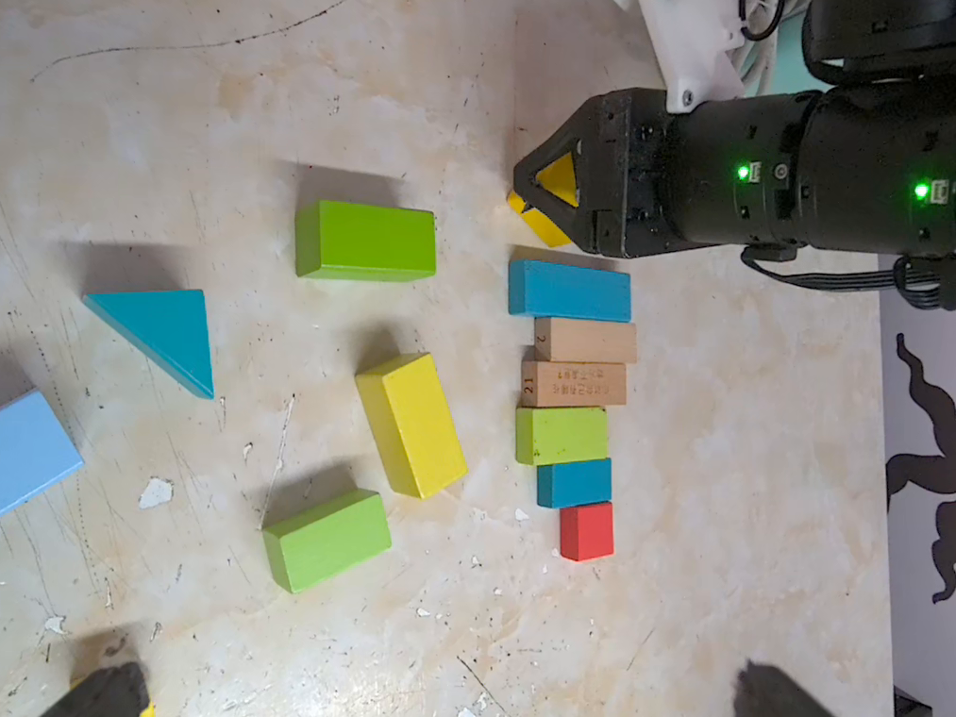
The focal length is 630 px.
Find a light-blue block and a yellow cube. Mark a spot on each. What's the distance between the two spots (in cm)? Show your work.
Light-blue block: at (14, 448), depth ~ 21.1 cm
Yellow cube: at (404, 392), depth ~ 29.4 cm
Offset across the image ~ 12.8 cm
Depth offset = 29.4 - 21.1 = 8.3 cm
Straight-line distance = sqrt(offset across the image**2 + depth offset**2) = sqrt(12.8**2 + 8.3**2) = 15.3 cm
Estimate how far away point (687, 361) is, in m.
0.457
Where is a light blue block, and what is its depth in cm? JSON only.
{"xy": [548, 291], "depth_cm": 36.5}
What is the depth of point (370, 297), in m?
0.319
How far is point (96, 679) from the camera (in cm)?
9.2
